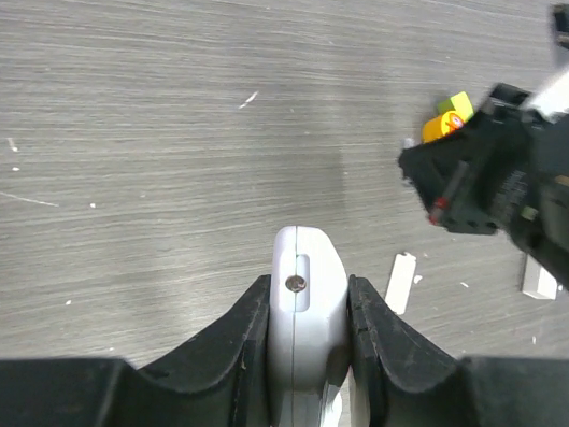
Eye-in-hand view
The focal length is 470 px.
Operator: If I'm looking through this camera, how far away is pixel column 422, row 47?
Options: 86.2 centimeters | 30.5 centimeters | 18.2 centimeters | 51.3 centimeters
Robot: 51.3 centimeters
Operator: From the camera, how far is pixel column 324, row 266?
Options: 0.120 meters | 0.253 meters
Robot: 0.120 meters
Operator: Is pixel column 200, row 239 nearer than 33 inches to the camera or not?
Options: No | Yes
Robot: Yes
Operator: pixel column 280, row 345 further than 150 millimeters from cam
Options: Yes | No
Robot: No
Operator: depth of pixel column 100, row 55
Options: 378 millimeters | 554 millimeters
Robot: 378 millimeters
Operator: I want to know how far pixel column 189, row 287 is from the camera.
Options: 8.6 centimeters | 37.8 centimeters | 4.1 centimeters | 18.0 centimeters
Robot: 37.8 centimeters
